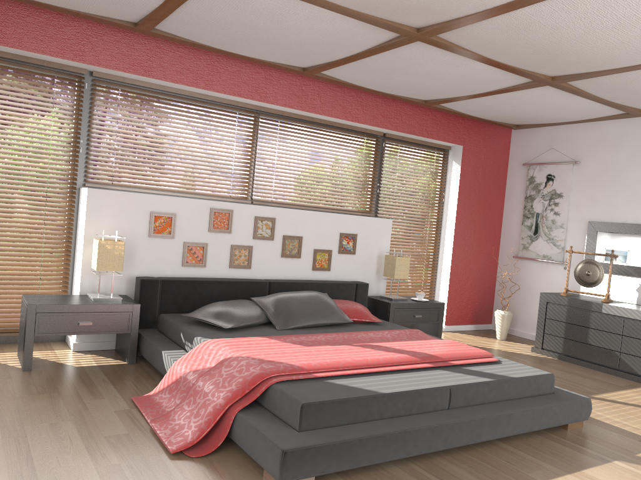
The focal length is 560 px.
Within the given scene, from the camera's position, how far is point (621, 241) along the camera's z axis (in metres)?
5.72

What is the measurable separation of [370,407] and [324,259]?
264cm

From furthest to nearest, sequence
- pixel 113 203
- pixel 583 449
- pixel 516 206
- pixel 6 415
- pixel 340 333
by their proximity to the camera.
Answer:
1. pixel 516 206
2. pixel 113 203
3. pixel 340 333
4. pixel 583 449
5. pixel 6 415

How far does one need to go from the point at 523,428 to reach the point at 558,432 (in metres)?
0.39

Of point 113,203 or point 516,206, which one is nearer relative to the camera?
point 113,203

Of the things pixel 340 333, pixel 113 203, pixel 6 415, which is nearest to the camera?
pixel 6 415

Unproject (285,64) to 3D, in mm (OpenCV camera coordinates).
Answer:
(-288, -1456, 4603)

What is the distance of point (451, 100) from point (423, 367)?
9.63 feet

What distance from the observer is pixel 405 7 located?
3083 millimetres

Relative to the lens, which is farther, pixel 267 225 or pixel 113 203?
pixel 267 225

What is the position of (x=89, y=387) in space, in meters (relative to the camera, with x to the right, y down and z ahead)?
(-1.38, 0.88, 3.32)

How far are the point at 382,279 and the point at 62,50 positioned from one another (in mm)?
3358

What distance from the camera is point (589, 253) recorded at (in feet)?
17.6

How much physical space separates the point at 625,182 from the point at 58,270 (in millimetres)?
5215

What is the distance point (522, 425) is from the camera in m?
3.04

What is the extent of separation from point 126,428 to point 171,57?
2.89 metres

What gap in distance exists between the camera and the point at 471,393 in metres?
3.03

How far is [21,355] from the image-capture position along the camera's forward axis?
3.61m

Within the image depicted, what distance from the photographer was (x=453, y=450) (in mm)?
2861

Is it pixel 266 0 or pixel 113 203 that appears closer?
pixel 266 0

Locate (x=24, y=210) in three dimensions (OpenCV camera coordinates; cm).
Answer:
(-218, -21, 408)

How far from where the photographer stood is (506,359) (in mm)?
3703

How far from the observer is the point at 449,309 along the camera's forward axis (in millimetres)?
6305
